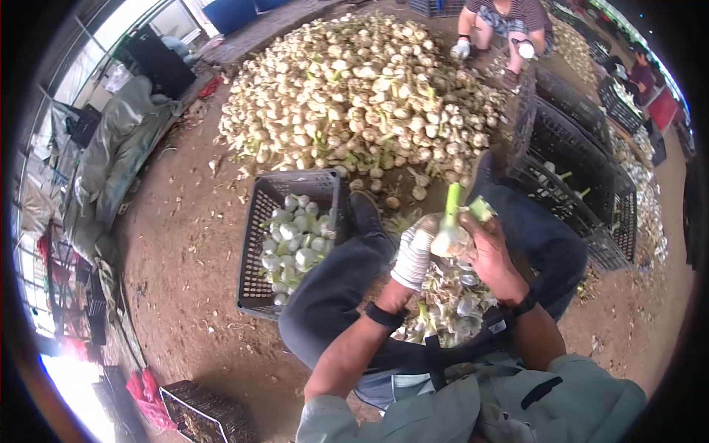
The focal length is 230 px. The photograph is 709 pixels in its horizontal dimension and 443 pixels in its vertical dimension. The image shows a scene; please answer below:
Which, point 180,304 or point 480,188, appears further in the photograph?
point 180,304

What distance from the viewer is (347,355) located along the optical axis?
302mm

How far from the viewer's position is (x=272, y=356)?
0.704m

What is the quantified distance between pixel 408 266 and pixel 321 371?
222 millimetres

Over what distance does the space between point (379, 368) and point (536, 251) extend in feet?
1.583

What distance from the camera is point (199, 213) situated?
0.997 meters

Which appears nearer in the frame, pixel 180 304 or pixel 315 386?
pixel 315 386

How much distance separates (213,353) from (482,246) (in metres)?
1.126

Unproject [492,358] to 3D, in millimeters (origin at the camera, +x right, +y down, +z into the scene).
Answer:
(289, 310, 345)

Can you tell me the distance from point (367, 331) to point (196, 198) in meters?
1.207

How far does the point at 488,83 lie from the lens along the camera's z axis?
949mm

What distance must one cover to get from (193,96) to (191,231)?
1.194 metres

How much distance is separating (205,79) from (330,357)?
6.796 ft

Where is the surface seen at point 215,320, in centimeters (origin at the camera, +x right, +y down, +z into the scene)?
(-63.2, 47.7, 78.3)

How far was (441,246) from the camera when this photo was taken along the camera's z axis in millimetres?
312

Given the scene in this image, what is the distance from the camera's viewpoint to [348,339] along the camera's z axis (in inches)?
12.46

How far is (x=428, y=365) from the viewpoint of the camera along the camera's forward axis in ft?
1.184

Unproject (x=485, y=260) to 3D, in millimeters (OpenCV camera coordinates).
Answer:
(194, 71, 298)

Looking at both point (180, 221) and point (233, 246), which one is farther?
point (180, 221)

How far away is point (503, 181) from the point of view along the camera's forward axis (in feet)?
2.463

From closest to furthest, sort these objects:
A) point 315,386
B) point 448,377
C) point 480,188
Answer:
point 315,386 → point 448,377 → point 480,188

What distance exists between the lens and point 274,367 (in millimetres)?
693

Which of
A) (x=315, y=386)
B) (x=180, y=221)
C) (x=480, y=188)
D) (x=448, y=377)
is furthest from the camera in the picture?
(x=180, y=221)
